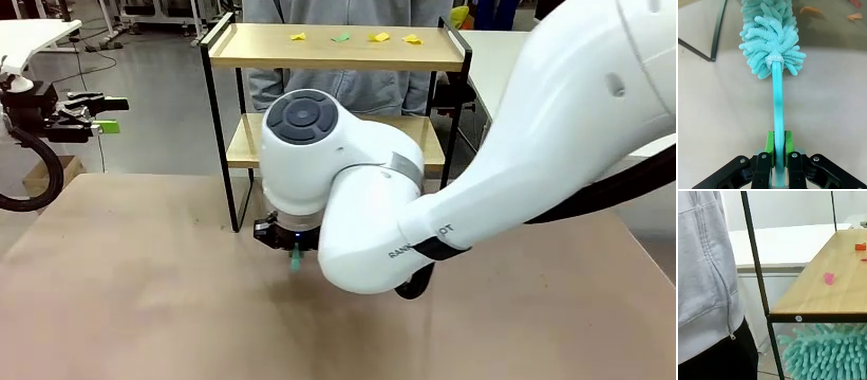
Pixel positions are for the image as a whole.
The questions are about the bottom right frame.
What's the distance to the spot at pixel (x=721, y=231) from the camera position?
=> 66.2 cm from the camera.
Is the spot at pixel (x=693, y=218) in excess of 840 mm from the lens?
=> no
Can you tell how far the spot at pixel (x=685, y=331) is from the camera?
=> 58.2 cm or so.
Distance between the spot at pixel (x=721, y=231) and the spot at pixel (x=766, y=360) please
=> The distance is about 158.1 cm.
